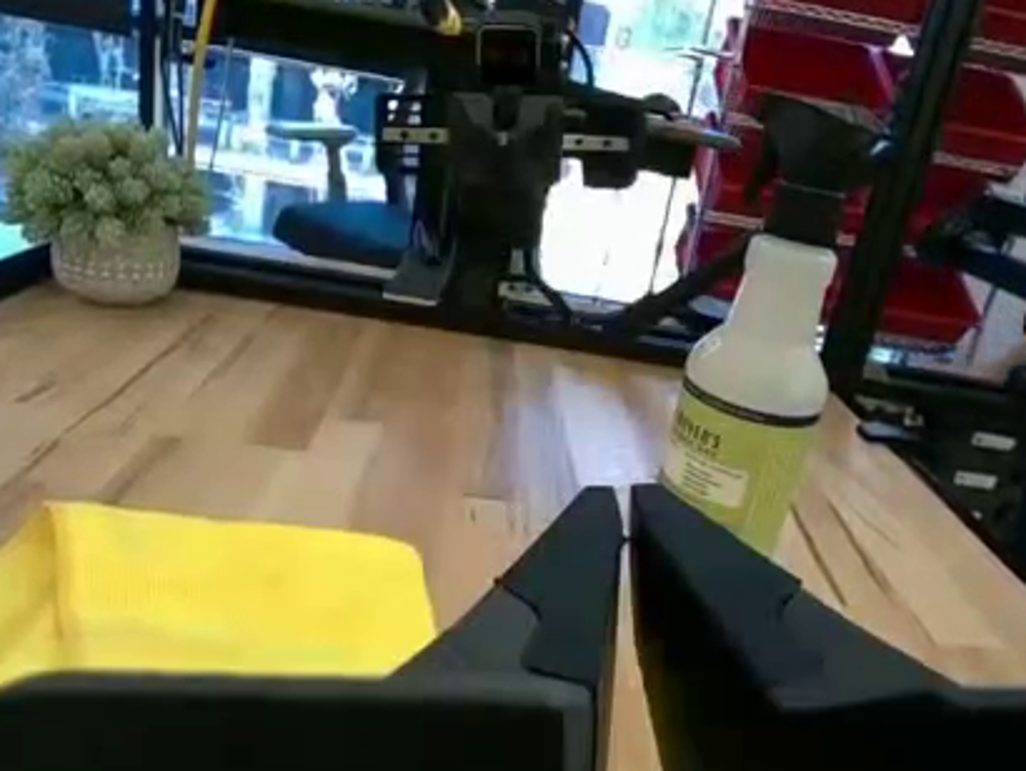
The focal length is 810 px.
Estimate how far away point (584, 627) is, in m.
0.07
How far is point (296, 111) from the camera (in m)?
2.58
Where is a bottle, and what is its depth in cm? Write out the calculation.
Location: (751, 401)
Edge pixels: (685, 364), (821, 409)
Size in pixels = sqrt((821 - 685)^2 + (409 - 364)^2) = 143 px
Physical size: about 6.8 cm
Depth = focal length * physical size / size in pixels = 810 * 6.8 / 143 = 38.5 cm
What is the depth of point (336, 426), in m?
0.56
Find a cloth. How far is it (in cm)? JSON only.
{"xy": [118, 589], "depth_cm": 35.0}
